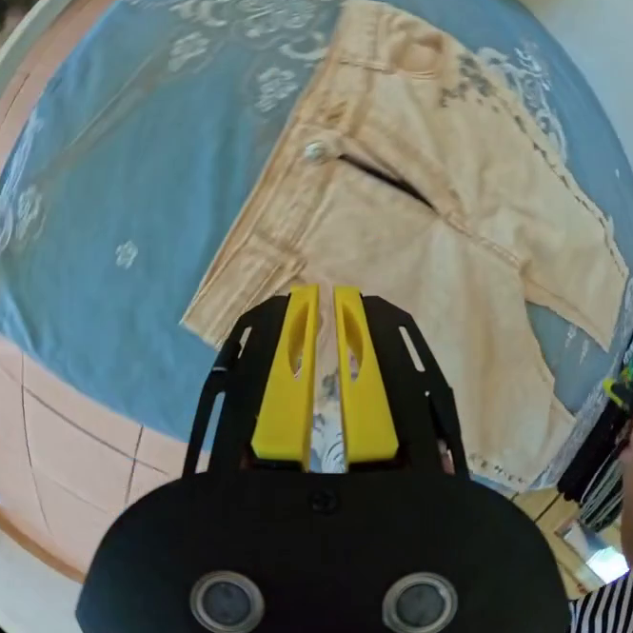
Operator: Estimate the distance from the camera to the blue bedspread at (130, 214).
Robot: Around 8.2 inches.
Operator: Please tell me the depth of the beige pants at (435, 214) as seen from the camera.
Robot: I'd say 9.8 inches.
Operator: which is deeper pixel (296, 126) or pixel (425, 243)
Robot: Pixel (425, 243) is the more distant one.
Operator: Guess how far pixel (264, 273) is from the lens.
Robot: It's about 9.2 inches away.
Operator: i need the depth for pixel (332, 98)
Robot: Roughly 8.0 inches.
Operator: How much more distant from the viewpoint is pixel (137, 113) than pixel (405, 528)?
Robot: Pixel (137, 113) sits 5.4 inches further back.
